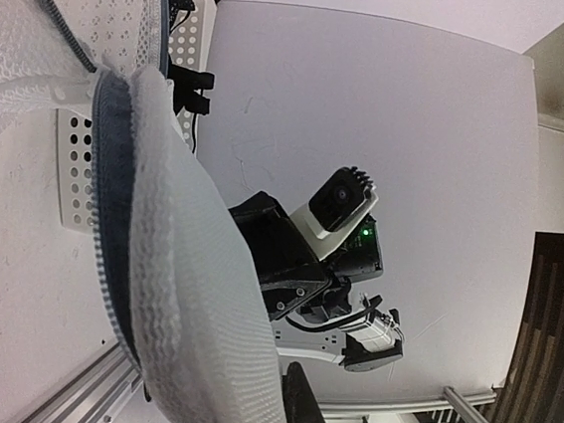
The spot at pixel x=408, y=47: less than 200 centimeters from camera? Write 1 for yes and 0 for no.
1
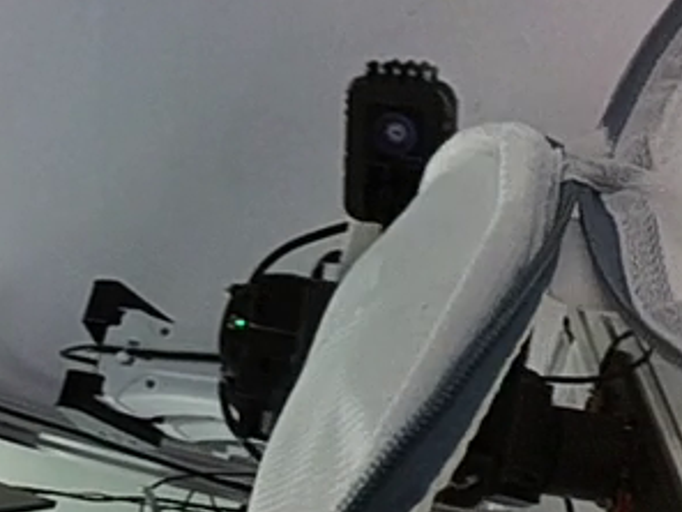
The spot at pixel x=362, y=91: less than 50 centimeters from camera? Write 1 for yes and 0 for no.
1
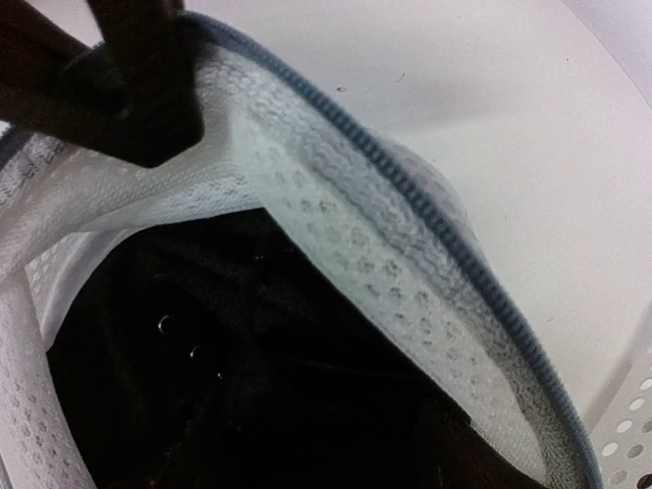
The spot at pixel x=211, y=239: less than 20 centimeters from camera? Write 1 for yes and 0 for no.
1
